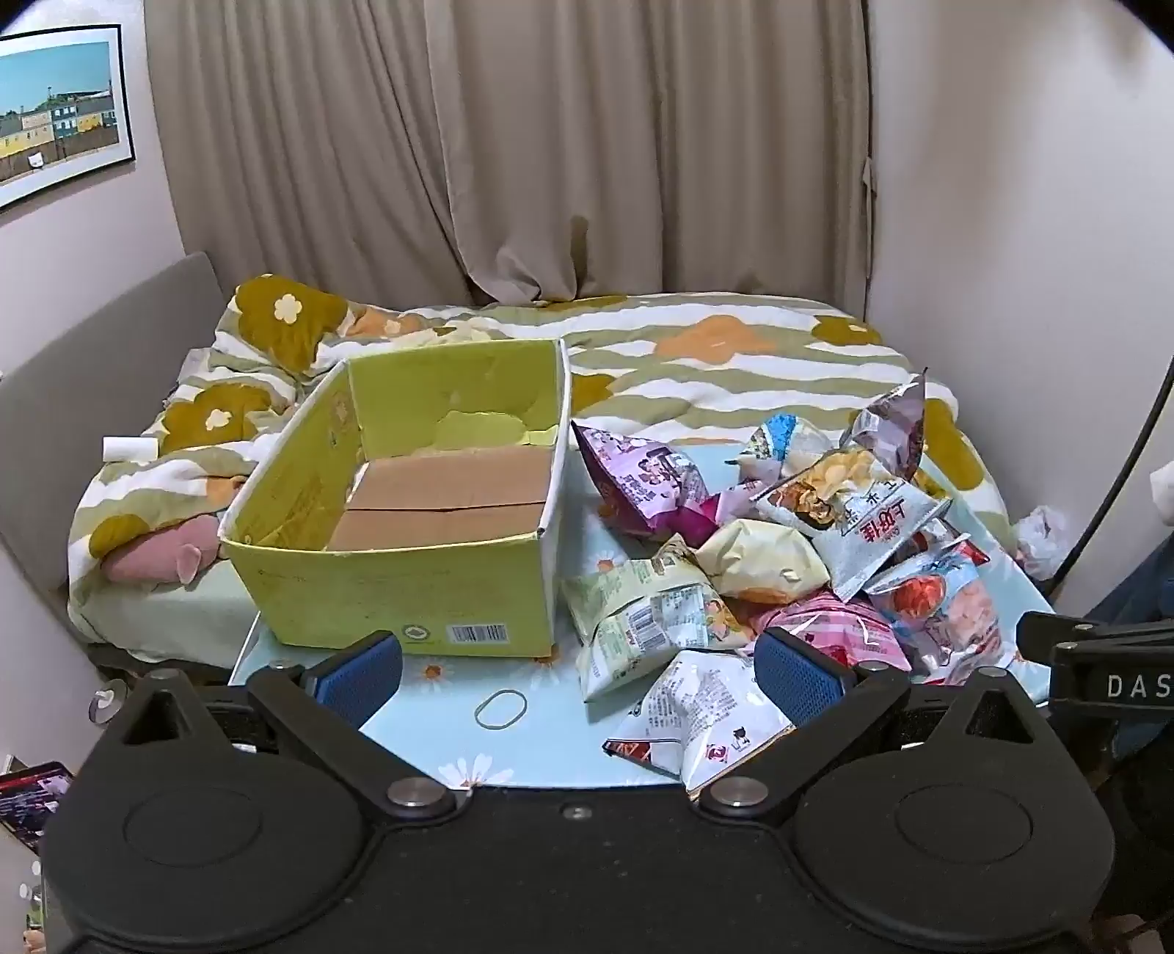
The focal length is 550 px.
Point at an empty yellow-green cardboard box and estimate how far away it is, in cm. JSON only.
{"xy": [412, 558], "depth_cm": 32.5}
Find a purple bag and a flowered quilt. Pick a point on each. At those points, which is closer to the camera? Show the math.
Purple bag: pixel (646, 478), depth ≈ 44.5 cm
Flowered quilt: pixel (698, 353), depth ≈ 116.4 cm
Depths: 44.5 < 116.4
Closer: purple bag
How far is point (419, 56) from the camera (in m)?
1.047
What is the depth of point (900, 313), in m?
1.306
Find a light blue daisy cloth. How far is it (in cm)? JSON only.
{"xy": [441, 705], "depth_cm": 37.6}
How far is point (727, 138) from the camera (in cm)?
125.6
